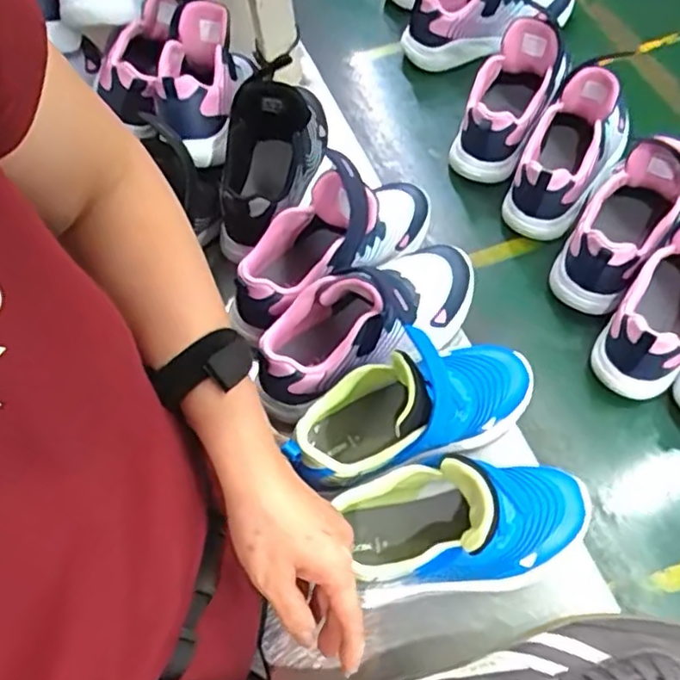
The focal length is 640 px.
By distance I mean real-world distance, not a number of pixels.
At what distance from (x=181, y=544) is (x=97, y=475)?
94 mm

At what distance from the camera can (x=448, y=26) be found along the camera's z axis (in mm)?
789

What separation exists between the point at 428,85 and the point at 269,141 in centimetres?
26.7

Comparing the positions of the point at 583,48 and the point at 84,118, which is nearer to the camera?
the point at 84,118

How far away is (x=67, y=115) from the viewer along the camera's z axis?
33.6 cm

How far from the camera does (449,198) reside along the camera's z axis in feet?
2.423

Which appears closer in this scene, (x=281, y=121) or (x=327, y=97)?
(x=281, y=121)

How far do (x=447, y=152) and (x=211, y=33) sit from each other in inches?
11.82

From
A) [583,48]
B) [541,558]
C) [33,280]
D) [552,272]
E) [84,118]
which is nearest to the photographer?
[33,280]

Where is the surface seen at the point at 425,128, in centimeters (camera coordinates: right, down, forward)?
(10.8, -26.7, 80.2)

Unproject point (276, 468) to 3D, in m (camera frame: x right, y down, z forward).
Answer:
(-0.037, 0.075, 0.372)

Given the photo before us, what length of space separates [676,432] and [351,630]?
0.374 metres

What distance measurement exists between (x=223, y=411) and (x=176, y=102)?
1.230 ft

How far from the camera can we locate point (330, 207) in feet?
1.908

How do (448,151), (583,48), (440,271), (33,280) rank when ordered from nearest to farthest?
1. (33,280)
2. (440,271)
3. (448,151)
4. (583,48)

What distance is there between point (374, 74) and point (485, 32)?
0.499 ft

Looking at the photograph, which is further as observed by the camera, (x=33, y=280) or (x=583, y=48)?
(x=583, y=48)

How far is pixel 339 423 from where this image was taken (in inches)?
21.58

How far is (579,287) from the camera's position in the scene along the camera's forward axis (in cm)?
62.1

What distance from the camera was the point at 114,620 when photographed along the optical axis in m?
0.289

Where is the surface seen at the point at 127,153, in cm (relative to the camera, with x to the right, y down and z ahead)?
(-12.5, -10.9, 37.3)

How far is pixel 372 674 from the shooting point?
0.483 meters

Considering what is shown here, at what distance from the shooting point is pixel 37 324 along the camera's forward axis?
0.803ft
